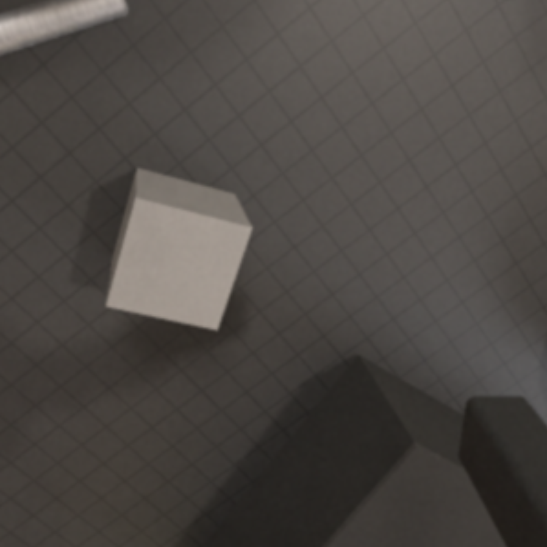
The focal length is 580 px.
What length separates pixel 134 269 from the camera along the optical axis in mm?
135

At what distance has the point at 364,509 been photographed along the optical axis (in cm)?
16.1

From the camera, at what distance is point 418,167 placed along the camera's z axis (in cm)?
17.1

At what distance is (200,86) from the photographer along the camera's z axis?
0.148 m

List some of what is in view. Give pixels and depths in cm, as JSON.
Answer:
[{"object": "block", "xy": [178, 251], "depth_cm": 13.6}]

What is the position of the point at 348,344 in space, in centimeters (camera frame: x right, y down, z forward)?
(2.4, 2.2, 19.1)

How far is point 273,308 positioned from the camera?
0.180 m

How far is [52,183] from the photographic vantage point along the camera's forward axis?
0.150 meters

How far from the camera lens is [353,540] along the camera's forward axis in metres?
0.165

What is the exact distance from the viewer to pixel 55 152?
14.7 cm
